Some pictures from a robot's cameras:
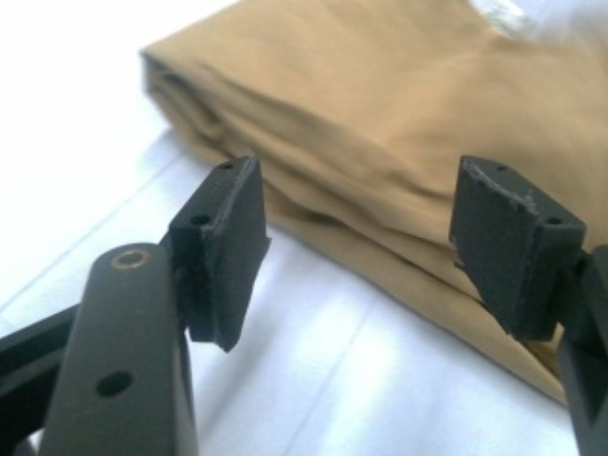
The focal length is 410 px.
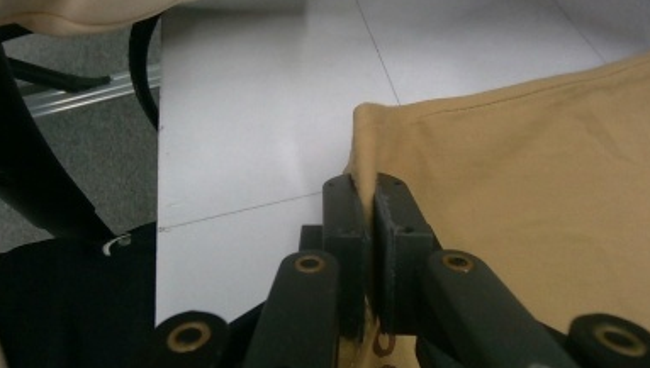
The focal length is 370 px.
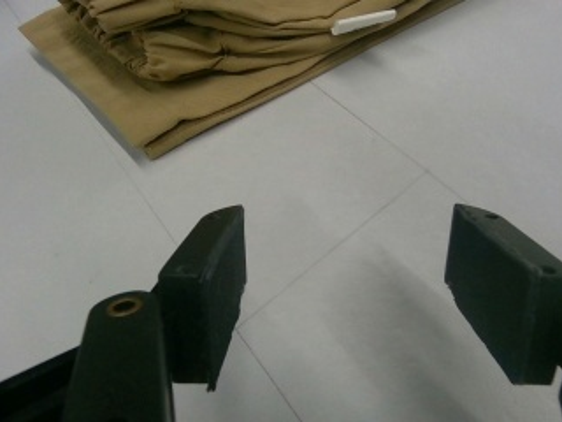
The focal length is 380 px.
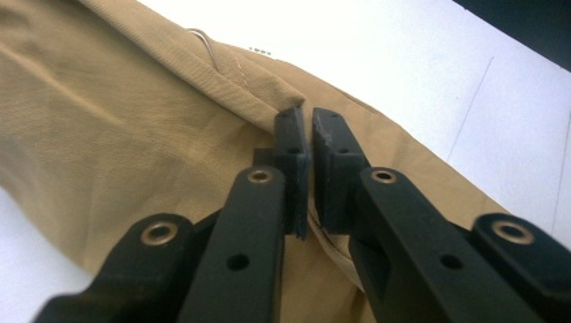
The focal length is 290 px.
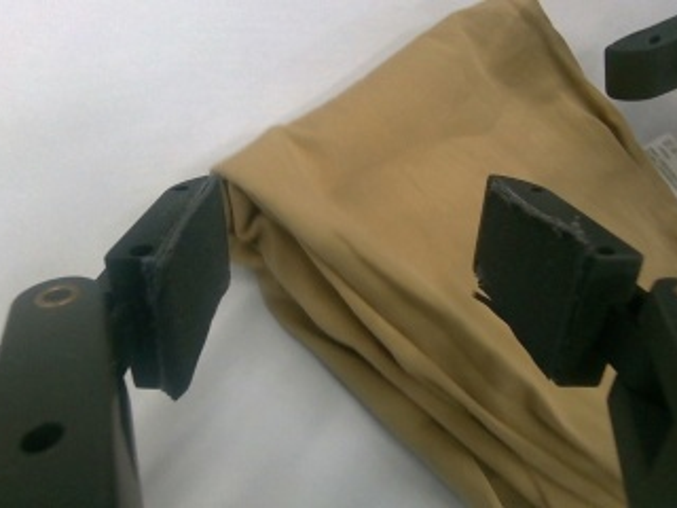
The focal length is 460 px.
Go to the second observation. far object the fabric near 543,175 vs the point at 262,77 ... the point at 262,77
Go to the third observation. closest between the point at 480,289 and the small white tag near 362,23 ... the point at 480,289
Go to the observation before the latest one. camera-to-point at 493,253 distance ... 5.9 cm
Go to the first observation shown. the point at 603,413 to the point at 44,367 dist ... 8.7 cm
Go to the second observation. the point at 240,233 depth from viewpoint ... 14.0 cm
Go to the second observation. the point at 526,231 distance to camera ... 10.6 cm
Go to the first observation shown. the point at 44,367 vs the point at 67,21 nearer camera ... the point at 44,367
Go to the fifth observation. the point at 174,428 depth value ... 12.8 cm
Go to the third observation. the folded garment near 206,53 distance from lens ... 17.8 cm
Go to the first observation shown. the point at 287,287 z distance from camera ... 14.7 cm
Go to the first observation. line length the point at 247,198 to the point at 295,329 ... 6.0 cm
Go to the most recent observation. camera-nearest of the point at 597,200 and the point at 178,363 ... the point at 178,363
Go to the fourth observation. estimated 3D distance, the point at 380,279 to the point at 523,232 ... 3.3 cm
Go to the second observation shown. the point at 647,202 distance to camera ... 12.9 cm
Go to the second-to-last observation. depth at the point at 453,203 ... 20.8 cm
